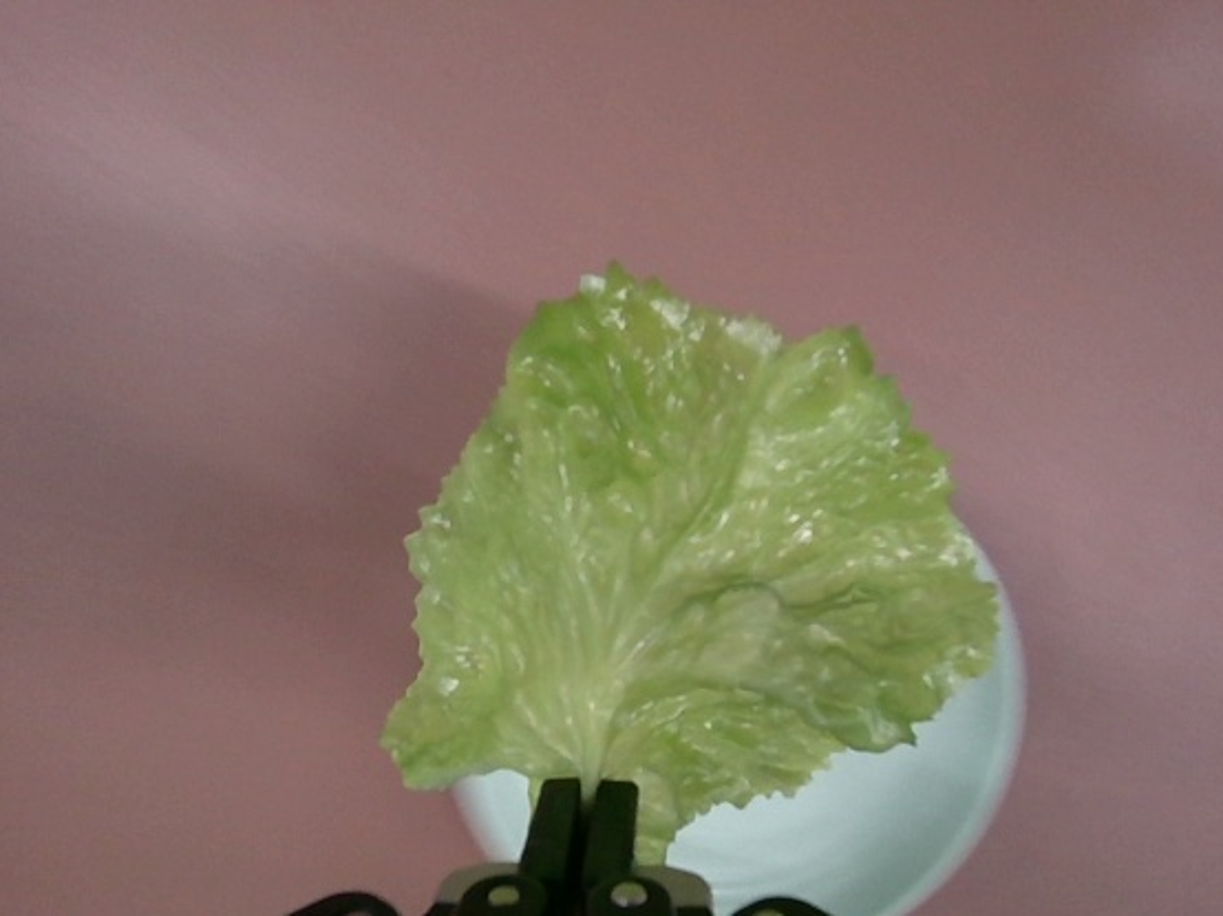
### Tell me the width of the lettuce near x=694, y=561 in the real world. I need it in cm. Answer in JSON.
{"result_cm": 11.2}

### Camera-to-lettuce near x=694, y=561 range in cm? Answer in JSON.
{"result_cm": 15.6}

